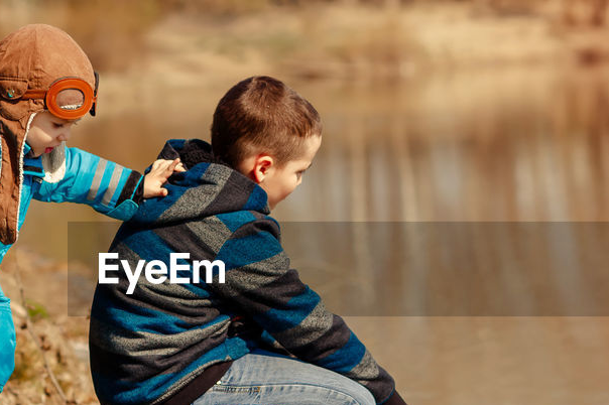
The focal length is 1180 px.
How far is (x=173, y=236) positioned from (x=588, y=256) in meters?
7.18

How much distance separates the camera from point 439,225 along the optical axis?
38.3ft

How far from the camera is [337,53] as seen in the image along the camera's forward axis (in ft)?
109

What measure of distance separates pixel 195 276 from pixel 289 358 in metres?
0.45

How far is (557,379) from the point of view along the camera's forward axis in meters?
6.88

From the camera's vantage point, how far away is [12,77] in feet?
11.7

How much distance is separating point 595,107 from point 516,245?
1313cm

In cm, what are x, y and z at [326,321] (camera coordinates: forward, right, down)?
(364, 7, 37)

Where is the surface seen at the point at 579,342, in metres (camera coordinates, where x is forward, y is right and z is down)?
(7.62, 1.77, 0.90)

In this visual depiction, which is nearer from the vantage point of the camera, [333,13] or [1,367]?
[1,367]

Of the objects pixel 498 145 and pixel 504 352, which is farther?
pixel 498 145

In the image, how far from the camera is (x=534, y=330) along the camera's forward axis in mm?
7874

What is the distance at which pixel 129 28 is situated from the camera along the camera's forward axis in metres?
31.0

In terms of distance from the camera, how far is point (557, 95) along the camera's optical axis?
25.9 metres

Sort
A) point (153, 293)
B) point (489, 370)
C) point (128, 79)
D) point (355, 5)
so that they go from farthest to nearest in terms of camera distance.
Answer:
point (355, 5), point (128, 79), point (489, 370), point (153, 293)

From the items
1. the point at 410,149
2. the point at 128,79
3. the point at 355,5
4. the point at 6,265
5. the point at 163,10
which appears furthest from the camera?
the point at 355,5

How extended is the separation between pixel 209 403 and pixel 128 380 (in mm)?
259

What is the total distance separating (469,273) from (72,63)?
6331 mm

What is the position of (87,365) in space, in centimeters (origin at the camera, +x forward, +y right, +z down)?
(627, -117, 88)

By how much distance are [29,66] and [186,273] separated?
0.78 meters

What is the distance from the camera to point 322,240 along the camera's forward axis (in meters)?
10.9

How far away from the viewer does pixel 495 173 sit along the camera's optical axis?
14.9m
